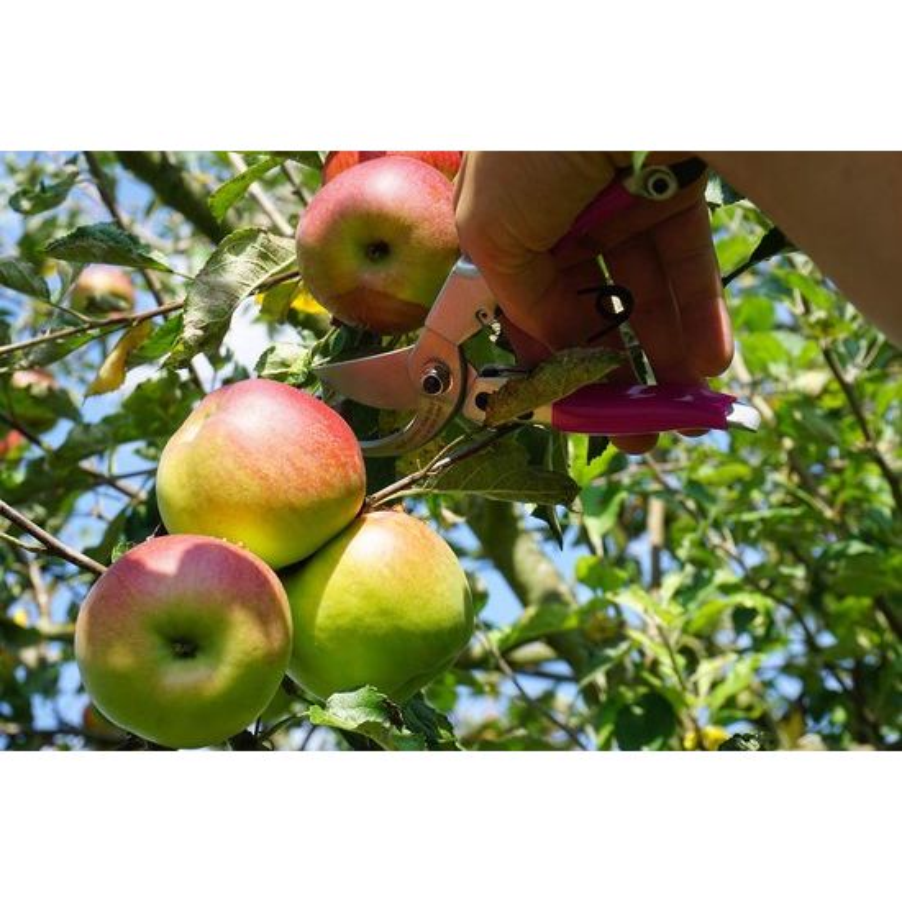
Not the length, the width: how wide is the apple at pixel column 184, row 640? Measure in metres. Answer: 0.078 metres
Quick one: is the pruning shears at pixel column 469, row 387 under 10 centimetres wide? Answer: Yep
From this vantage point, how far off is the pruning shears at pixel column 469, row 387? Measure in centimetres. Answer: 86.3 centimetres
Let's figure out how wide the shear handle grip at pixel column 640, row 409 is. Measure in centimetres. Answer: 1.9 centimetres
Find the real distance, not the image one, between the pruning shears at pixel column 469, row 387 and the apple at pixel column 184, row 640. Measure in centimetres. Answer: 16.7 centimetres
